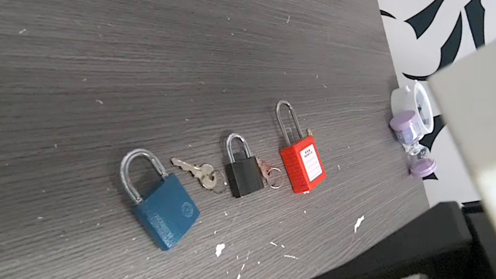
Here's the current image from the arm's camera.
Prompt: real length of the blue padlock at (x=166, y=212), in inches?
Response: About 2.4 in.

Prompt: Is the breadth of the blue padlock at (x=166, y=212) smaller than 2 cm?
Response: No.

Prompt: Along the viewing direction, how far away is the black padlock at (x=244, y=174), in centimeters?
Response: About 31.8 cm.

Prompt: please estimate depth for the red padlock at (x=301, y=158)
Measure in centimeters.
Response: About 37.0 cm.

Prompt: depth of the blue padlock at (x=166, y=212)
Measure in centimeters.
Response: About 24.8 cm.

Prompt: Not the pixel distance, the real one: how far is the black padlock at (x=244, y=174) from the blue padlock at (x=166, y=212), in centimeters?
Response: About 8.8 cm.

